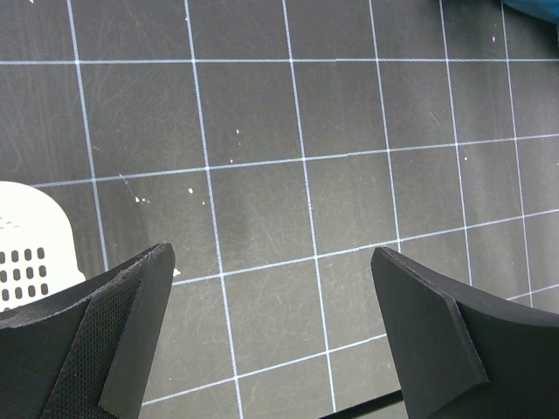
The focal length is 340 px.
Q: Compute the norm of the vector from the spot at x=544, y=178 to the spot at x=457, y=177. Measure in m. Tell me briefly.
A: Approximately 0.159 m.
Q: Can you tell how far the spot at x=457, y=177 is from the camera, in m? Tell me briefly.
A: I'd estimate 0.439 m.
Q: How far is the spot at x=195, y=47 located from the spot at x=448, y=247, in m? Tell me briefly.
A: They're about 0.378 m apart.
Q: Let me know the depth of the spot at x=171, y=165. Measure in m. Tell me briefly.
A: The spot at x=171, y=165 sits about 0.333 m away.
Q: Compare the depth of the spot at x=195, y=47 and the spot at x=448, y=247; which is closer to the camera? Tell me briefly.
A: It looks like the spot at x=195, y=47 is nearer.
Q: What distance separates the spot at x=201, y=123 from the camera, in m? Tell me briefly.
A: It's about 0.342 m away.
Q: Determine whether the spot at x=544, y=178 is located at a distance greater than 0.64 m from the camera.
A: No
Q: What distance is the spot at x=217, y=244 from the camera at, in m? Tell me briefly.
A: Looks like 0.347 m.
